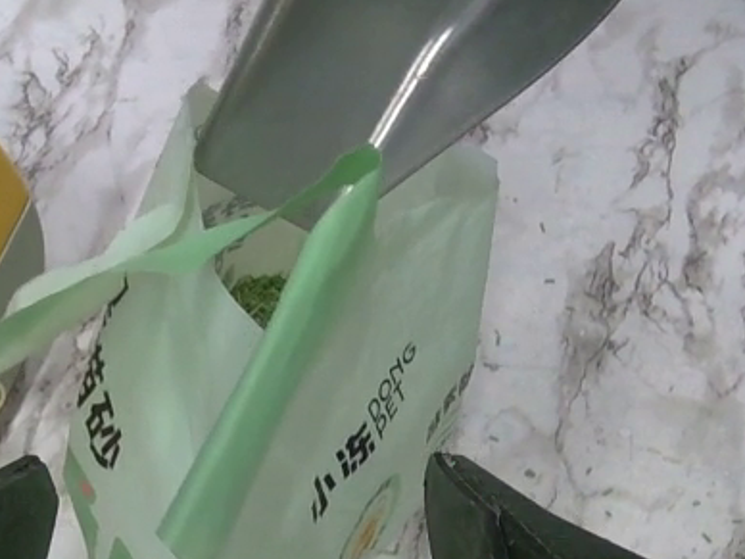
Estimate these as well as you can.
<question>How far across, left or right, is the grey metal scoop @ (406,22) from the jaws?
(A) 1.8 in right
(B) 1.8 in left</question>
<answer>(A) 1.8 in right</answer>
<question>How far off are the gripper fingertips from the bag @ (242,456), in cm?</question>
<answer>1.0 cm</answer>
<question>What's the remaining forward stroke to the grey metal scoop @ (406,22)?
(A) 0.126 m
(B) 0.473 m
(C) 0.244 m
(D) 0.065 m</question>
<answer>(A) 0.126 m</answer>
